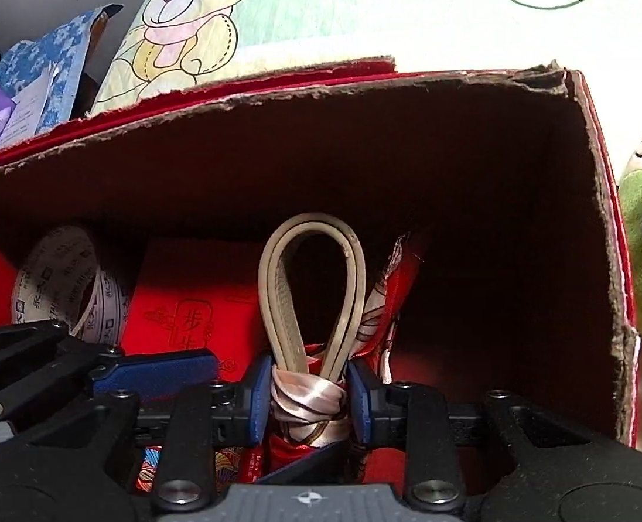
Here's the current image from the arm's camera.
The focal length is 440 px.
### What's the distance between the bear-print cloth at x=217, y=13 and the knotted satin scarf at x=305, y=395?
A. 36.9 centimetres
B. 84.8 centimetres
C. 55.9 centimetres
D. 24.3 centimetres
A.

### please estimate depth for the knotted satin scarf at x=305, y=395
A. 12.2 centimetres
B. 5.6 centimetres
A.

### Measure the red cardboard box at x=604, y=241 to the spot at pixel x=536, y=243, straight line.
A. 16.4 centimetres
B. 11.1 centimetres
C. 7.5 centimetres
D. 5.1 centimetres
C.

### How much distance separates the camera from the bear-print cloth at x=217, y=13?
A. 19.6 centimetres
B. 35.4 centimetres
B.

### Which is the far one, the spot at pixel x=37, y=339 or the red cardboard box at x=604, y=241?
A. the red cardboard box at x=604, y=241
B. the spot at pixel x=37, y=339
B.

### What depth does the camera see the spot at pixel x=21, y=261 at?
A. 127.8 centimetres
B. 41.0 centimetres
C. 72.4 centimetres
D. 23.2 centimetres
D.

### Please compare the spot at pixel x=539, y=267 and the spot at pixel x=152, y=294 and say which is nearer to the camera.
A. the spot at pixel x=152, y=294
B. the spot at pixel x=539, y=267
B.

